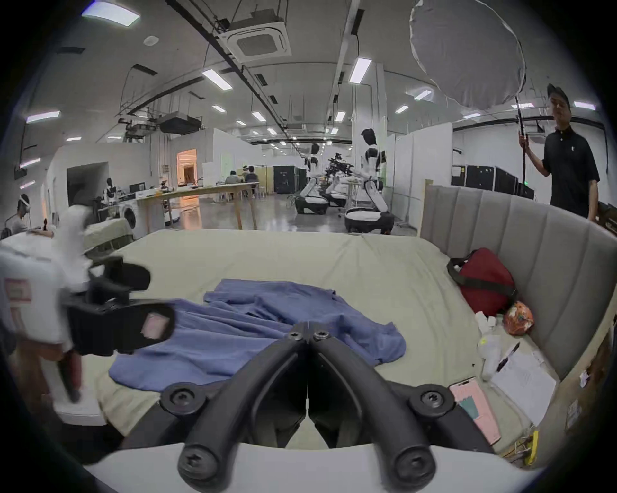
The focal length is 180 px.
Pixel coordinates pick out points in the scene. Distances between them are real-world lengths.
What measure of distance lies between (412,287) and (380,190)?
2226mm

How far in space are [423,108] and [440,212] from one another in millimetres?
8858

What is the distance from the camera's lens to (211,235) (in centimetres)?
104.6

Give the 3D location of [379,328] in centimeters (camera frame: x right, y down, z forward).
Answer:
(15.9, 18.4, 36.2)

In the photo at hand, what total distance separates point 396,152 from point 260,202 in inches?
176.10

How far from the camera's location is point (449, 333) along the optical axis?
0.32 m

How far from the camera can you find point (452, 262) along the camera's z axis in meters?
0.57

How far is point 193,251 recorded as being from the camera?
0.79 m

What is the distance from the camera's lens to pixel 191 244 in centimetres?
89.6

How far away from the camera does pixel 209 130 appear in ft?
18.01

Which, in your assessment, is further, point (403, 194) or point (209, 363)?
point (403, 194)

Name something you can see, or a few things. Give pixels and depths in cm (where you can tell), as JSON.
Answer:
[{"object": "pink phone", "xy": [474, 410]}, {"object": "shirt", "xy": [253, 333], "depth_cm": 36.1}, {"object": "red bag", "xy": [484, 283]}, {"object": "person", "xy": [571, 166]}, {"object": "grey padded headboard", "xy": [534, 241]}]

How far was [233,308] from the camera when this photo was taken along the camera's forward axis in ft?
1.42

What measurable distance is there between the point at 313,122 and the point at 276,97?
221.3 cm

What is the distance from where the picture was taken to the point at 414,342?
1.047ft

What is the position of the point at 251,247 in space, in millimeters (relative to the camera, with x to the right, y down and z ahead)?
(-276, 4, 853)

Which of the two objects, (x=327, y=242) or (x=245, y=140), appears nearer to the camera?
(x=327, y=242)

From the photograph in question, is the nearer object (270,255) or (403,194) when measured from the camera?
(270,255)
